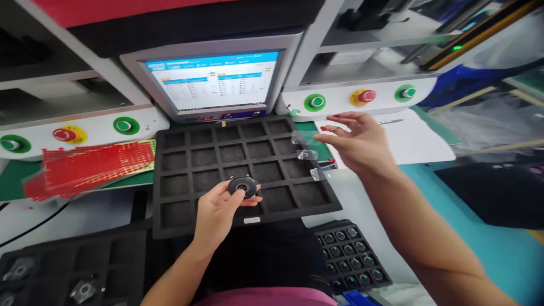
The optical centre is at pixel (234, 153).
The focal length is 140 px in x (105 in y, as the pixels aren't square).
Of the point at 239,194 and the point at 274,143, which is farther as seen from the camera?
the point at 274,143

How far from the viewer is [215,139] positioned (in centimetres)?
33.8

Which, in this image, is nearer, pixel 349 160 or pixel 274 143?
pixel 349 160

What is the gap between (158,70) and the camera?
0.760 feet

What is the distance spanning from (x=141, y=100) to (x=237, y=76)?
0.224 meters

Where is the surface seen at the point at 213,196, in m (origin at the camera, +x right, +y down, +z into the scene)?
(-0.031, 0.085, 0.201)

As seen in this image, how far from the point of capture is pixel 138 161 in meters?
0.330

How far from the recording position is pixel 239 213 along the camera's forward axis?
0.282m

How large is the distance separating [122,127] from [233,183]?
0.323m

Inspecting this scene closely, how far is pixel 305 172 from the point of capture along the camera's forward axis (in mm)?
315

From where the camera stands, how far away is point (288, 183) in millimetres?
279

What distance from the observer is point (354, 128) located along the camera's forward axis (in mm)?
229

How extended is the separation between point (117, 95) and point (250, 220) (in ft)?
1.559

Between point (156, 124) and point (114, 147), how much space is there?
0.128 metres

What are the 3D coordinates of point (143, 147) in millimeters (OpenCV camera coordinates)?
(-229, -21, 345)

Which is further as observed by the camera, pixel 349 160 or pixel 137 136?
pixel 137 136

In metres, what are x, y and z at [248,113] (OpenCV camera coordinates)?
(0.041, -0.146, 0.377)

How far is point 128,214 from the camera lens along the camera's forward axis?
0.751 metres

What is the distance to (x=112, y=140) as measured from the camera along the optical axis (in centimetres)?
33.5

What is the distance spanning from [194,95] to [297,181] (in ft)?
1.076

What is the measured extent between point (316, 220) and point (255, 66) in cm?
101.0
